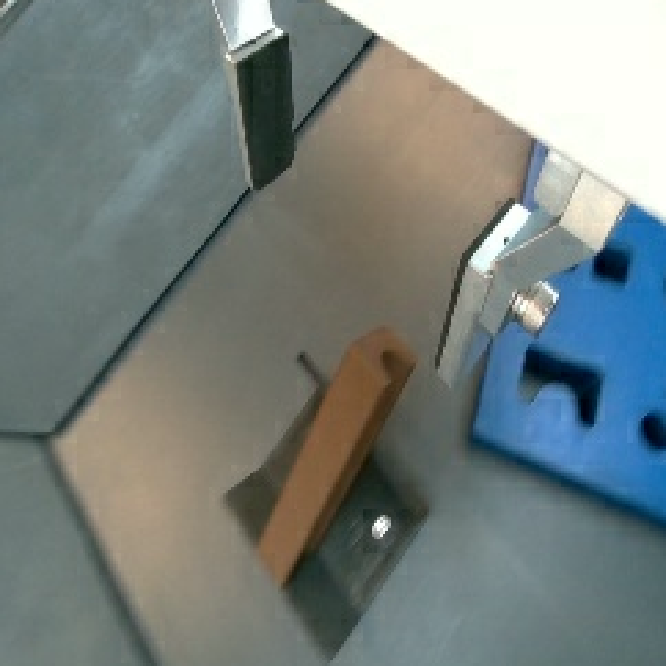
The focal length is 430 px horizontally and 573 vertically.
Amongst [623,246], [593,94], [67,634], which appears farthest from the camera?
[67,634]

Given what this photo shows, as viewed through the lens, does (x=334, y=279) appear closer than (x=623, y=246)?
No

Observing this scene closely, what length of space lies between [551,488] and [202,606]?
0.288m

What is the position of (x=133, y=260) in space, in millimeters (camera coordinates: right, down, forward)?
(-192, -53, 412)

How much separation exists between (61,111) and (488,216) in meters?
0.384

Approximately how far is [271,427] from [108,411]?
6.61 inches

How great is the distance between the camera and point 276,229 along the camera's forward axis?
424 mm

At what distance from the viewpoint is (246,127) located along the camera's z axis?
0.482 feet

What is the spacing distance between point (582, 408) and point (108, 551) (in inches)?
15.99

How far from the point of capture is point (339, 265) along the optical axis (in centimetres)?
40.2

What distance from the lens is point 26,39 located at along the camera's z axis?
1.171 ft

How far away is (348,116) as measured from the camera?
1.440ft

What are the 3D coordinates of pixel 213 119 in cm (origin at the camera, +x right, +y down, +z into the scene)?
(-11.6, -15.5, 41.4)

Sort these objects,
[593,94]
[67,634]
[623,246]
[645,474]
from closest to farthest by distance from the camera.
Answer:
[593,94] < [645,474] < [623,246] < [67,634]

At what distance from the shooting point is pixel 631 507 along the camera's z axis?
0.283 m

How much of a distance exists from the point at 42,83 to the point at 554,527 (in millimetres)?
497

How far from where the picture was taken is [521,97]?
8.3 cm

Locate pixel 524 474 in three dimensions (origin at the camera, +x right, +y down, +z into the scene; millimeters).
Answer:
(148, 82, 329)

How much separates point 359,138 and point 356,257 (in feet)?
0.321

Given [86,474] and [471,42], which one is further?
[86,474]

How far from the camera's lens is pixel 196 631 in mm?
351

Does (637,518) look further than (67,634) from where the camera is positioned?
No

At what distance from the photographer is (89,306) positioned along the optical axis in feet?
1.336
